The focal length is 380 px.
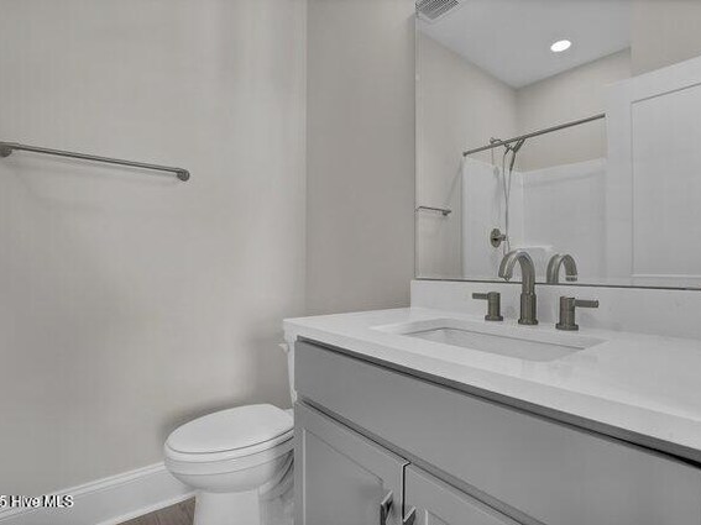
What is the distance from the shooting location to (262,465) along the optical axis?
46.7 inches

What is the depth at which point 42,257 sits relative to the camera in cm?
132

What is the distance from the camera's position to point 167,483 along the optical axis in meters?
1.53

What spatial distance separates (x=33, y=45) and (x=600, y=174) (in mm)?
1819

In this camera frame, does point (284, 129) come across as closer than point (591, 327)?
No

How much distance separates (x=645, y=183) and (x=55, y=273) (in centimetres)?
180

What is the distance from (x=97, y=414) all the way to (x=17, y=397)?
0.81 feet

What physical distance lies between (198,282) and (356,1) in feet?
4.50

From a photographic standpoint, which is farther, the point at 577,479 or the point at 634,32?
the point at 634,32

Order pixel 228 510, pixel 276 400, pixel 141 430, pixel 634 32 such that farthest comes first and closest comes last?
pixel 276 400
pixel 141 430
pixel 228 510
pixel 634 32

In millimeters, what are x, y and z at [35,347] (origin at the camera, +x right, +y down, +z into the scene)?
(-1077, 292, 1307)

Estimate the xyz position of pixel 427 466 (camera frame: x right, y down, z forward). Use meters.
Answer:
(0.13, 0.35, 0.65)

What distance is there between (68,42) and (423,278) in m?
1.53

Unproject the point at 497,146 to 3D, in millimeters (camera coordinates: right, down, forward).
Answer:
(451, -356, 1166)

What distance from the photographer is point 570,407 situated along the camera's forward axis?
46 cm

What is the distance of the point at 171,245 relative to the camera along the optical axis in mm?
1578

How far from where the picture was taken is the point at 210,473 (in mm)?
1121

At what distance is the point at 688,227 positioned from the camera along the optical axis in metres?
0.81

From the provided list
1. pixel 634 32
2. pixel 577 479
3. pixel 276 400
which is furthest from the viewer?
pixel 276 400

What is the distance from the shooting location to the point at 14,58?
1273 millimetres

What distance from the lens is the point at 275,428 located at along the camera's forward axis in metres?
1.28

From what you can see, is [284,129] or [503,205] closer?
[503,205]

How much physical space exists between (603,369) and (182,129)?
1.67m
